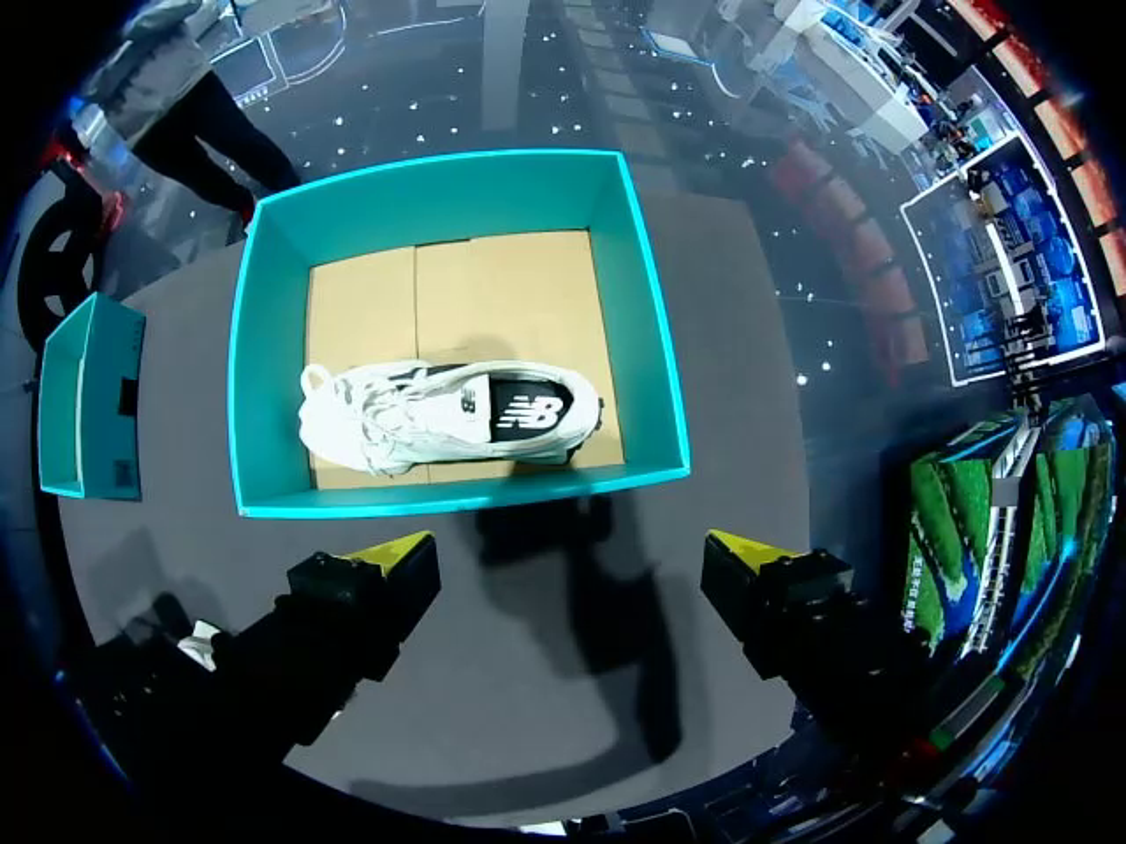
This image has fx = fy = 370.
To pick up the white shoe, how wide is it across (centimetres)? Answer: 7.9 centimetres
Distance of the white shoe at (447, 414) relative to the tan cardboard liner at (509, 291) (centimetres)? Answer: 18.4 centimetres
